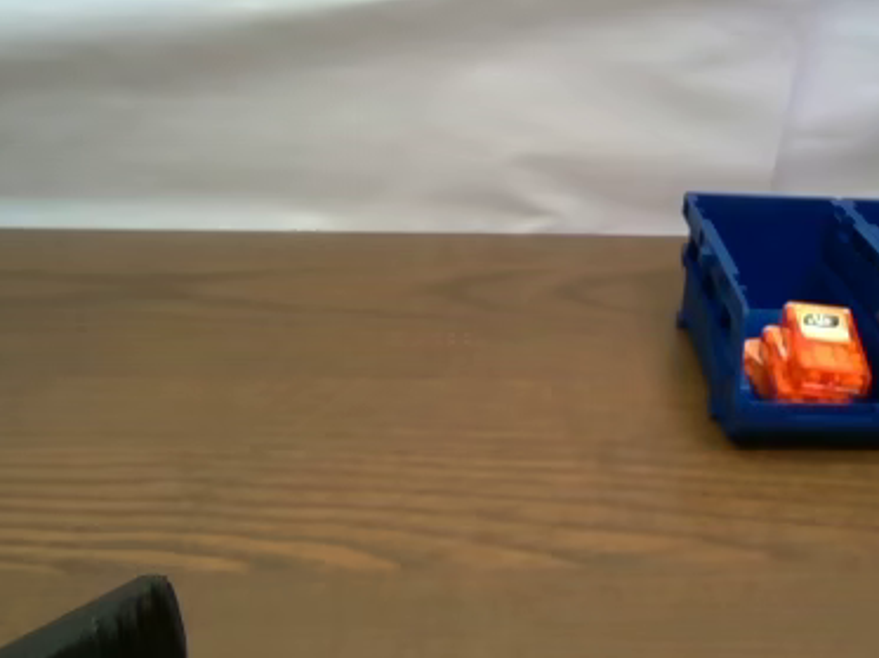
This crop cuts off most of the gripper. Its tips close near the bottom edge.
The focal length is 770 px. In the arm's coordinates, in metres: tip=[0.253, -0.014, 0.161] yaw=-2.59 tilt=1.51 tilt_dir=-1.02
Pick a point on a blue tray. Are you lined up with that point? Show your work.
Blue tray: at (811, 413)
Spot straight below the gripper: below the picture
Gap right in the picture ≈ 0.125 m
Gap up in the picture ≈ 0.248 m
Picture right, in the arm's axes = (cos(yaw), sin(yaw)) = (cos(-2.59), sin(-2.59)) = (-0.852, -0.524)
Picture up, in the arm's axes = (-sin(yaw), cos(yaw)) = (0.524, -0.852)
Move = gap right * picture right + gap up * picture up = 0.125 * (-0.852, -0.524) + 0.248 * (0.524, -0.852) = (0.023, -0.277) m
Goal = tip + move = (0.253, -0.014) + (0.023, -0.277) = (0.276, -0.291) m
Length of the move = sqrt(0.023^2 + (-0.277)^2) = 0.278 m
Lined up (within 0.02 m)? 0.278 >= 0.02, so no
